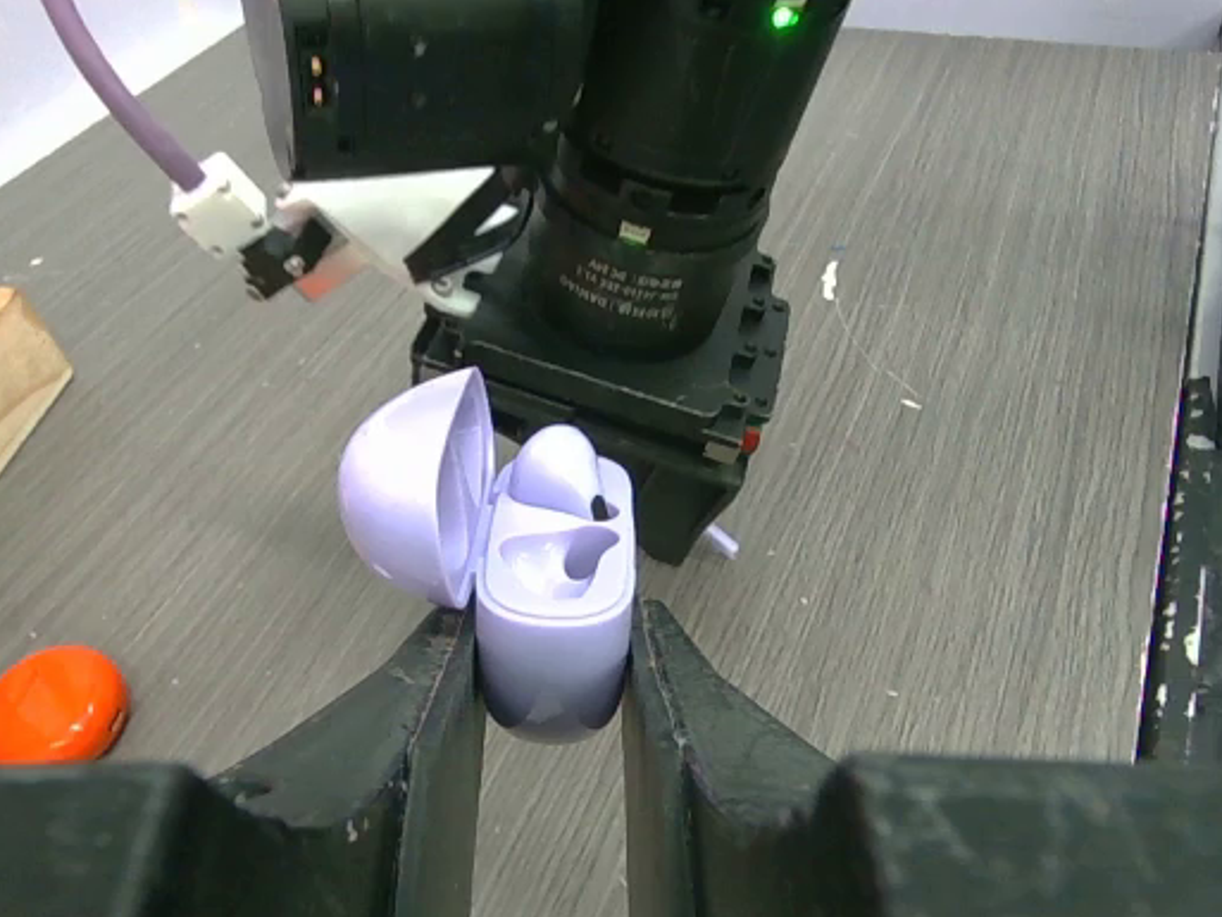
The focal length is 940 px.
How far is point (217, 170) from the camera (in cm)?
23.7
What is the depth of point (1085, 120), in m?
0.511
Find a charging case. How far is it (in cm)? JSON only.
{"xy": [434, 525], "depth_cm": 10.8}
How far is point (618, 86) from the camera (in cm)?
19.0
